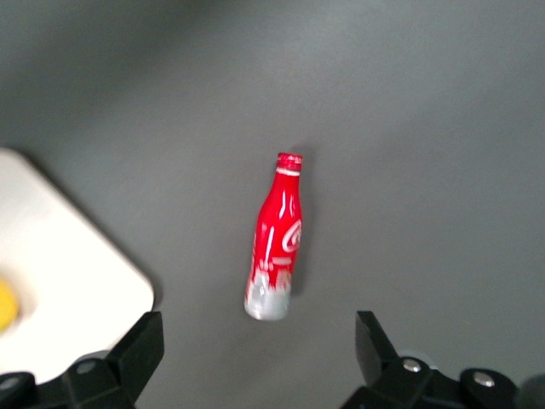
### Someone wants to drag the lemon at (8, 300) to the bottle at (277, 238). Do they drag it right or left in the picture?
Right

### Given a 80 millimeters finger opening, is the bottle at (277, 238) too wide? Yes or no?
No

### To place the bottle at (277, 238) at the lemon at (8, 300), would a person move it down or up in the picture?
Down

